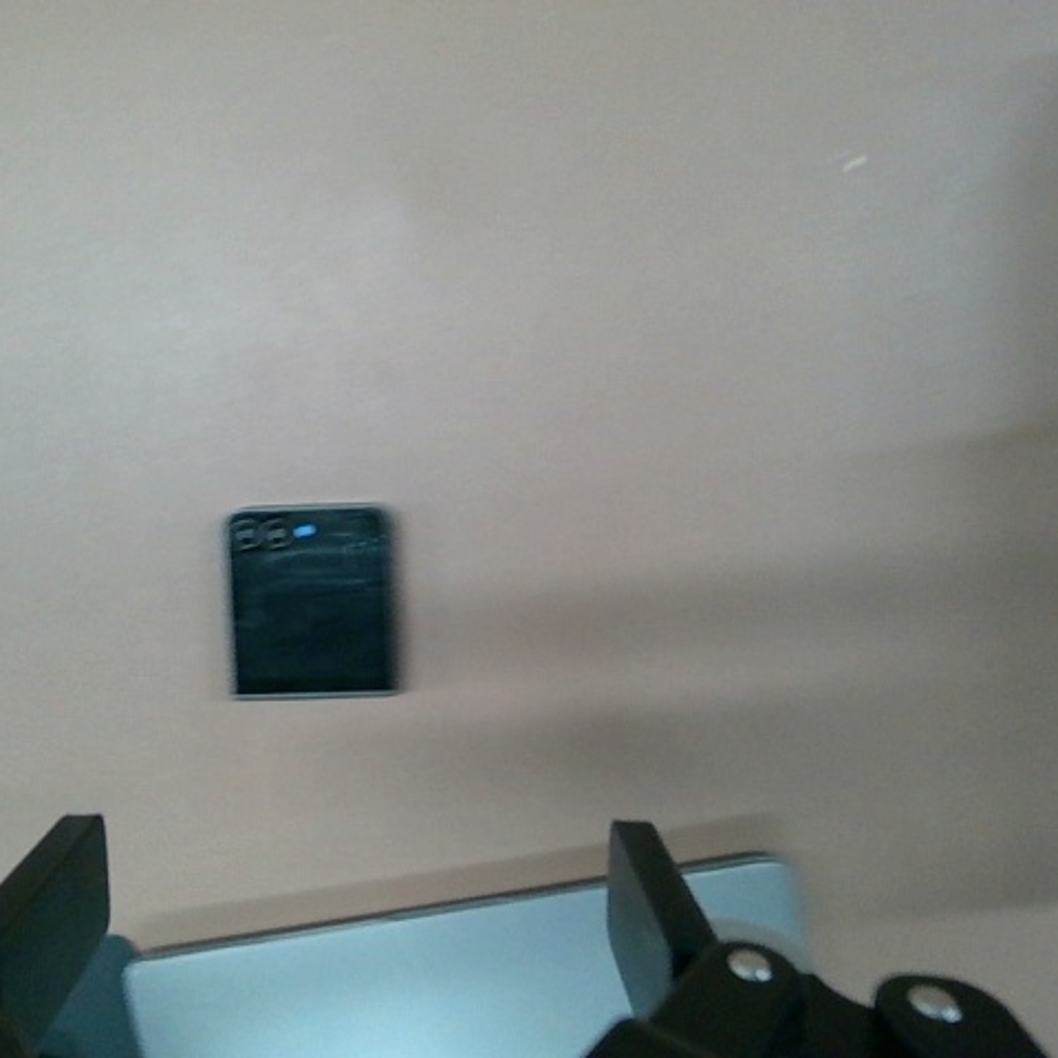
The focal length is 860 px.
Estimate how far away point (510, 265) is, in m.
0.360
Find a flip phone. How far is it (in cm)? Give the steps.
Position in the image: (311, 602)
Endpoints: (308, 505), (317, 697)
Size in the image = √((317 - 308)² + (697 - 505)²) = 192 px
True size ≈ 8.4 cm
Depth = focal length × true size / size in the image = 860 × 8.4 / 192 = 37.6 cm
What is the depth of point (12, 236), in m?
0.364
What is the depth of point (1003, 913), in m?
0.381
